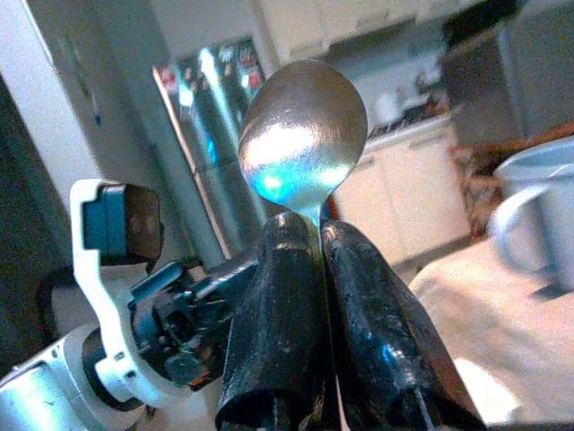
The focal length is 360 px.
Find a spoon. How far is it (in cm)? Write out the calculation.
Location: (303, 136)
Endpoints: (263, 198), (340, 74)
Size in pixels = sqrt((340 - 263)^2 + (198 - 74)^2) = 146 px
Physical size: about 5.0 cm
Depth = focal length * physical size / size in pixels = 360 * 5.0 / 146 = 12.3 cm
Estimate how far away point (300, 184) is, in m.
0.117
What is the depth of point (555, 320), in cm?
20.4
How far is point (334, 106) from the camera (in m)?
0.119
